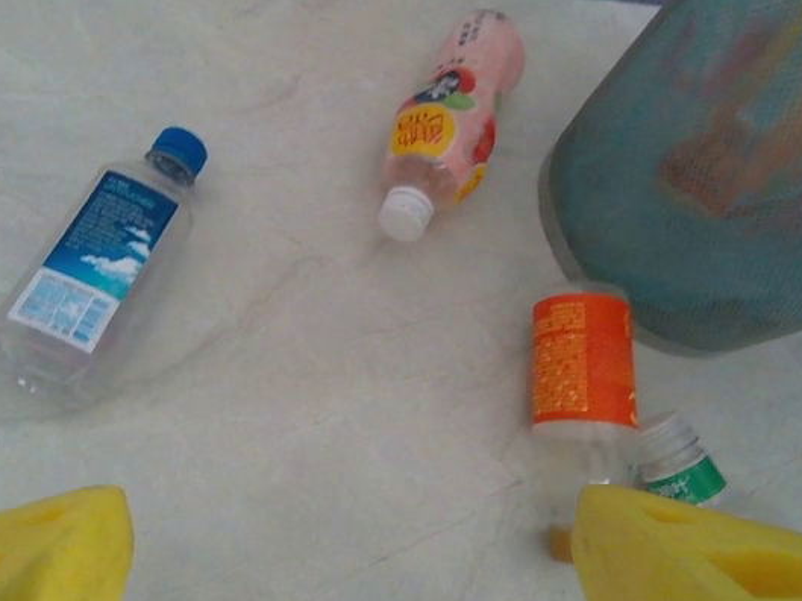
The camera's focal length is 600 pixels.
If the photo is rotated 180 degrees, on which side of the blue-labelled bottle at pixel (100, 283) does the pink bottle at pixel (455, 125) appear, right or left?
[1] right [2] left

[2] left

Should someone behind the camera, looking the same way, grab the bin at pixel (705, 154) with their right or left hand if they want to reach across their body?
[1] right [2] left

[2] left

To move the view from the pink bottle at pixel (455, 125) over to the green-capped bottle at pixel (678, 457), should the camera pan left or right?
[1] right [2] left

[1] right

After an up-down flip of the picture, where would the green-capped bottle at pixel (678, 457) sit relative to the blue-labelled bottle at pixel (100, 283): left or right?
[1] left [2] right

[2] right

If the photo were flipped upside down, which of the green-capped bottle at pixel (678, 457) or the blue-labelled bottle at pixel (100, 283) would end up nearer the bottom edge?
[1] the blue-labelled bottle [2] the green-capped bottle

[1] the blue-labelled bottle

